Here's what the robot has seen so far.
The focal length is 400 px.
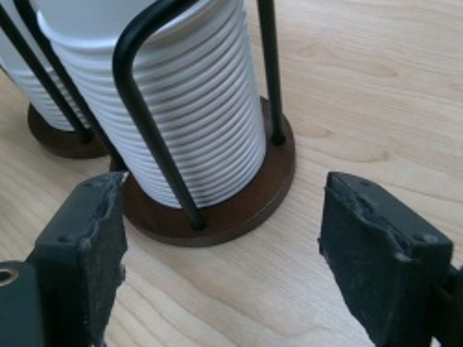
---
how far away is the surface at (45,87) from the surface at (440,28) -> 24.4 centimetres
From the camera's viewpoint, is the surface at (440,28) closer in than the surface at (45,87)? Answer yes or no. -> No
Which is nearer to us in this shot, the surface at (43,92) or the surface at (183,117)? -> The surface at (183,117)
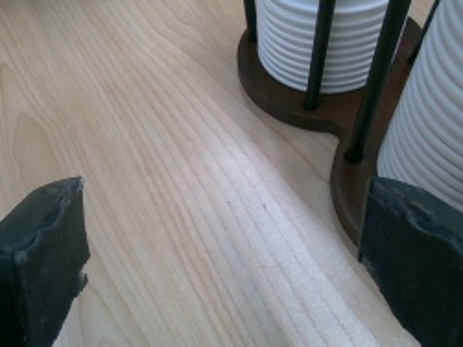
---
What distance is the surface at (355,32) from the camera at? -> 18.6 centimetres
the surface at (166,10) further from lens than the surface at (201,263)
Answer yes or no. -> Yes
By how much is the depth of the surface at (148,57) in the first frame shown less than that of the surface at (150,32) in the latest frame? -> 14.7 centimetres
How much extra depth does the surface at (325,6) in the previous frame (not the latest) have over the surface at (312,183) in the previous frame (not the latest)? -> 8.5 centimetres
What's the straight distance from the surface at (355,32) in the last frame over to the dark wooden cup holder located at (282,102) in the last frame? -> 5.0 centimetres
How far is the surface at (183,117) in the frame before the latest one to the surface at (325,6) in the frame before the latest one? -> 19.7 centimetres
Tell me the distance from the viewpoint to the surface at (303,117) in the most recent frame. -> 21.5 centimetres
